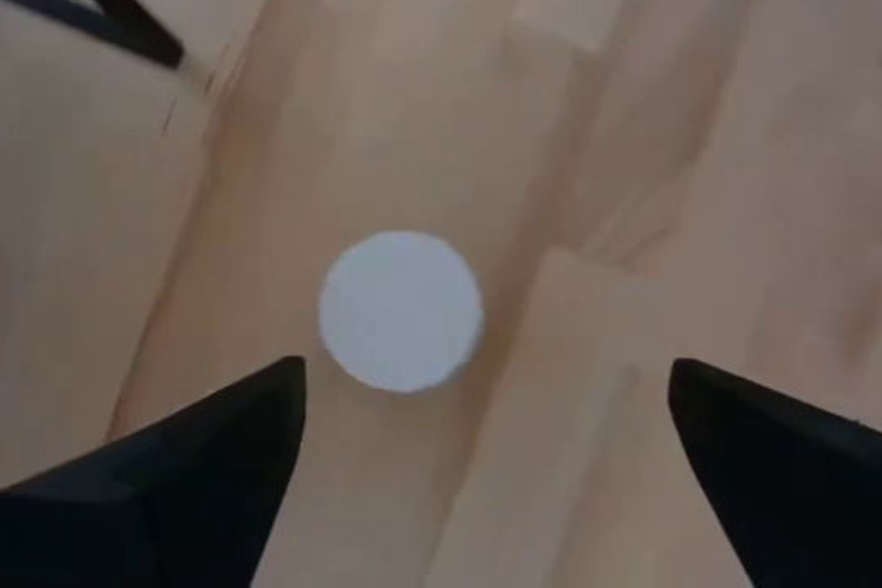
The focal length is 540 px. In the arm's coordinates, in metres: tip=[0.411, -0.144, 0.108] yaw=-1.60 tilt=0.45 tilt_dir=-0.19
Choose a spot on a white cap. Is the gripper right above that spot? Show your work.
White cap: pixel (399, 311)
Where the gripper would land: (454, 366)
Offset right in the image ≈ -0.021 m
Offset up in the image ≈ 0.017 m
Image right, in the arm's axes = (cos(yaw), sin(yaw)) = (cos(-1.60), sin(-1.60)) = (-0.029, -1.000)
Image up, in the arm's axes = (-sin(yaw), cos(yaw)) = (1.000, -0.029)
Move = offset right · image right + offset up · image up = -0.021 · (-0.029, -1.000) + 0.017 · (1.000, -0.029) = (0.018, 0.021) m
New position = tip + move = (0.411, -0.144) + (0.018, 0.021) = (0.429, -0.123) m
Distance to move = √(0.018² + 0.021²) = 0.028 m
Lined up (within 0.02 m)? 0.028 ≥ 0.02, so no
